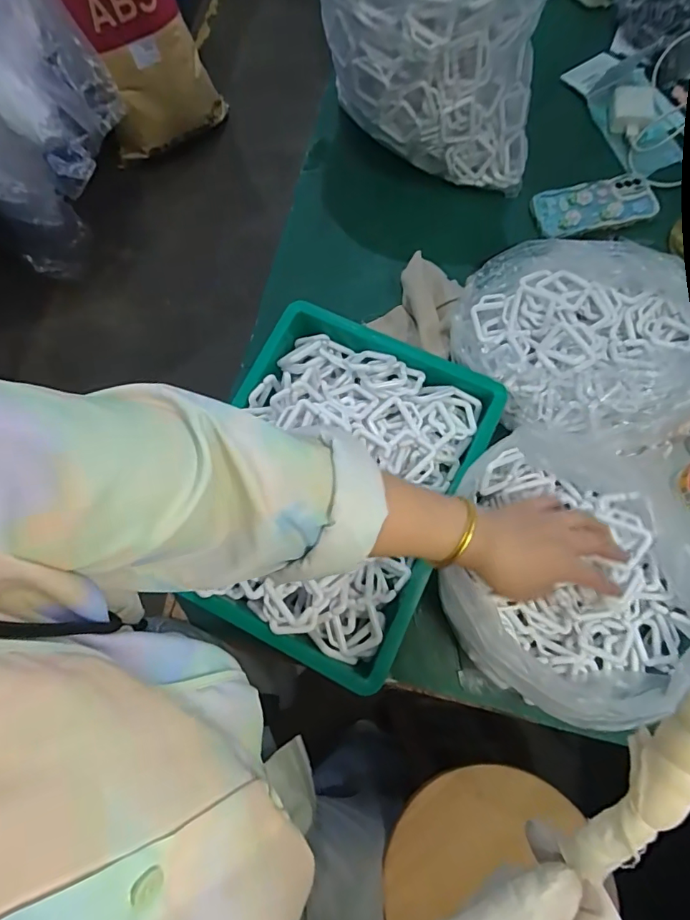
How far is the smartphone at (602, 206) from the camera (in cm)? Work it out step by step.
Opposite edges: (535, 220), (654, 193)
True size across the view ~ 16.8 cm
Size in the image = sqrt((654 - 535)**2 + (220 - 193)**2) = 122 px
Focal length ~ 480 px
Distance from the camera = focal length * true size / size in the image = 480 * 16.8 / 122 = 66.1 cm
